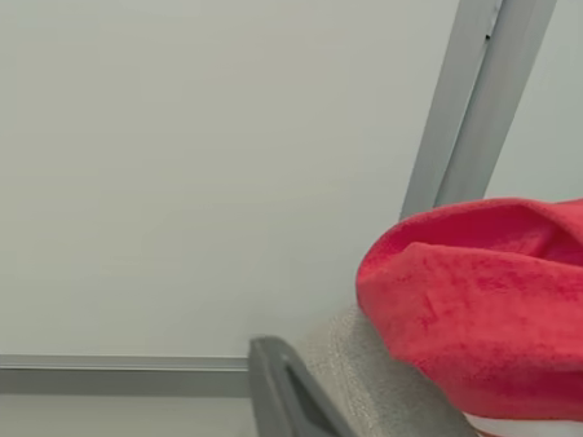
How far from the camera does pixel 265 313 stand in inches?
27.38

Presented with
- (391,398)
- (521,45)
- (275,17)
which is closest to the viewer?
(391,398)

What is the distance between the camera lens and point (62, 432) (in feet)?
2.161

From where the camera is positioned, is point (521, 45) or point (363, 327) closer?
point (363, 327)

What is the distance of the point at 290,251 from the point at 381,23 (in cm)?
21.9

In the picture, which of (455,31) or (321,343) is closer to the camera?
(321,343)

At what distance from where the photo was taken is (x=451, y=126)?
0.642 metres

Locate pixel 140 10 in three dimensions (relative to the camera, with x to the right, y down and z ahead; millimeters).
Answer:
(-122, -170, 528)

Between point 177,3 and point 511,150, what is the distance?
33.1 cm

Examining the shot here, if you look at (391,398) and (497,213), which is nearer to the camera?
(497,213)

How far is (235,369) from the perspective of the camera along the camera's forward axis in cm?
72.5

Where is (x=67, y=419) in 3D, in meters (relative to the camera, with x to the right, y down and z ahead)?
(-0.248, 0.230, 0.678)

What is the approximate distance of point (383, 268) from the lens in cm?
32.2

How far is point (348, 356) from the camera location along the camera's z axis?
0.355 metres

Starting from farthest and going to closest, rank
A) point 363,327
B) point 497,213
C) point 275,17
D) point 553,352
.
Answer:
point 275,17
point 363,327
point 497,213
point 553,352

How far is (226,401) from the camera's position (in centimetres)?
75.1

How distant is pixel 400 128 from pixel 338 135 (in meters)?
0.054

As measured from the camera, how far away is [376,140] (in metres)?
0.631

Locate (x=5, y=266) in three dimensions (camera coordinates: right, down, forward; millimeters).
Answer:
(-284, 46, 602)

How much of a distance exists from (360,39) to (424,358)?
0.379 meters

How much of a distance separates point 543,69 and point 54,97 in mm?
416

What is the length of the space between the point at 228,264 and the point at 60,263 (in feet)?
0.564

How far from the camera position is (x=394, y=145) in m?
0.637
